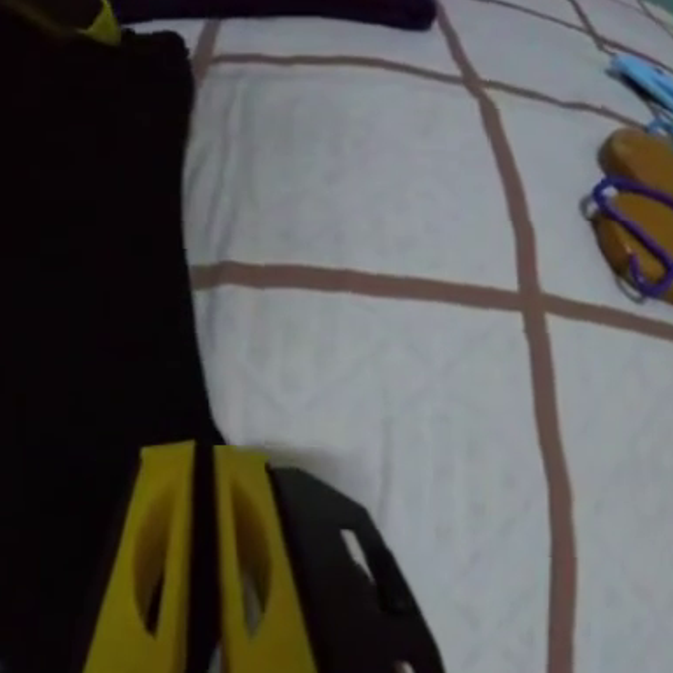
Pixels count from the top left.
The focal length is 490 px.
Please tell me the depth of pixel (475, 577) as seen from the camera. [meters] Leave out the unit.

0.140

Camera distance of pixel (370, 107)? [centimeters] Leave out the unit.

25.7

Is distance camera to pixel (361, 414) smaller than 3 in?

no

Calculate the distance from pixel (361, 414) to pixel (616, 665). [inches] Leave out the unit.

4.9

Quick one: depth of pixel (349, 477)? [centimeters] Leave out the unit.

15.1

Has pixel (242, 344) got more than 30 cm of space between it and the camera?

no

